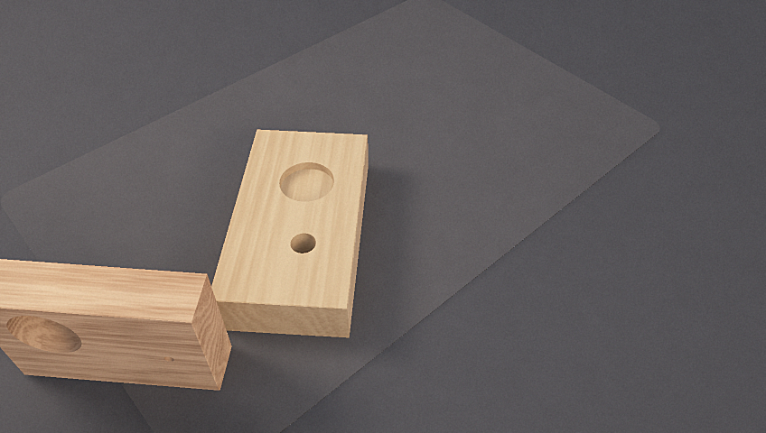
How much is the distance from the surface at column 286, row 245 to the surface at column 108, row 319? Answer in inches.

5 in

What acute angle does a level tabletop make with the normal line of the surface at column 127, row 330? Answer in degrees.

0°

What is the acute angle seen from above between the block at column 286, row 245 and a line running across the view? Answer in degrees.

86°

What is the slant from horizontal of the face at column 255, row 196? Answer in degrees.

0°

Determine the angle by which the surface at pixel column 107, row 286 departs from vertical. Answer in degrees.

90°

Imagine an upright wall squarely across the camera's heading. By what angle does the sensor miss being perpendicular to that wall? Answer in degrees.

41°

